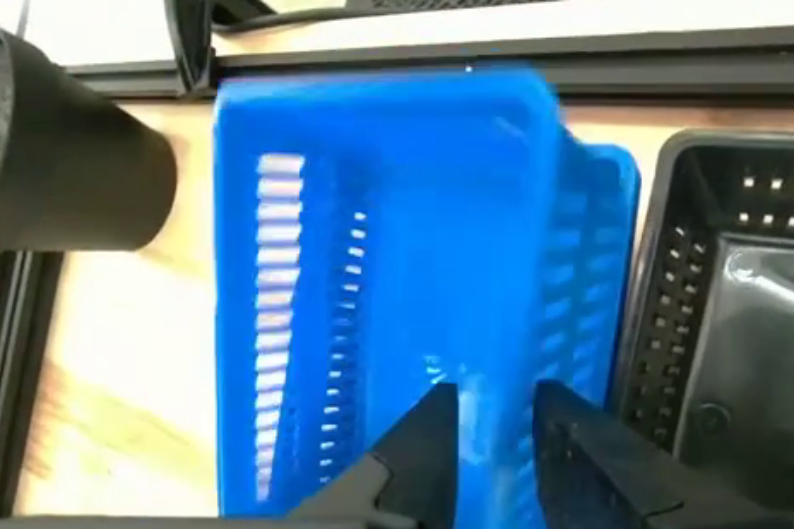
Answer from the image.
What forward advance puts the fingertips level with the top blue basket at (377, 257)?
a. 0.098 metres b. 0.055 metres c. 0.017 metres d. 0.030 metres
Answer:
a
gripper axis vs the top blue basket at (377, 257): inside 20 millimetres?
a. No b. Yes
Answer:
a
